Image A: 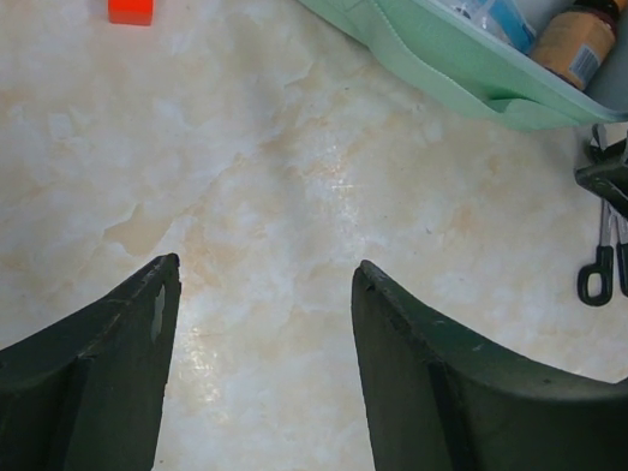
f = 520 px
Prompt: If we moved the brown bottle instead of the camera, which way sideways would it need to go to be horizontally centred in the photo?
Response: left

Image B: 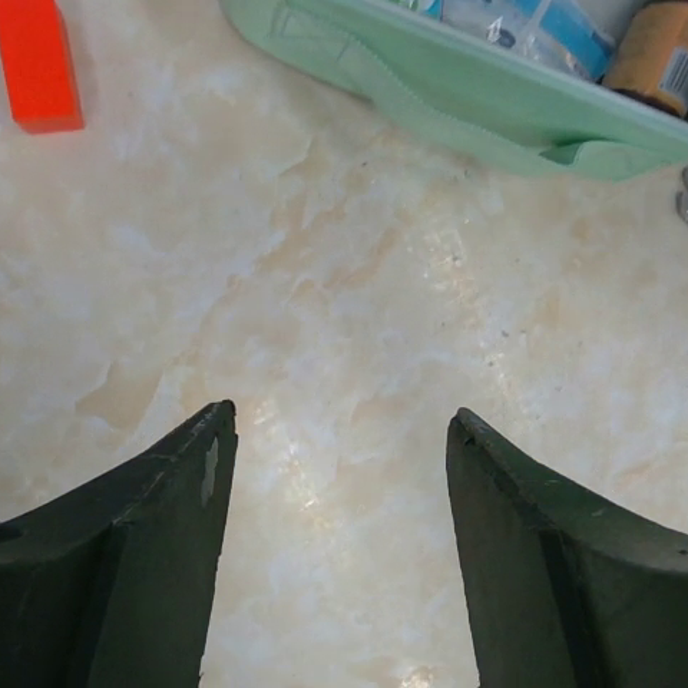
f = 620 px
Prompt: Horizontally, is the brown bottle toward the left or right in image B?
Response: right

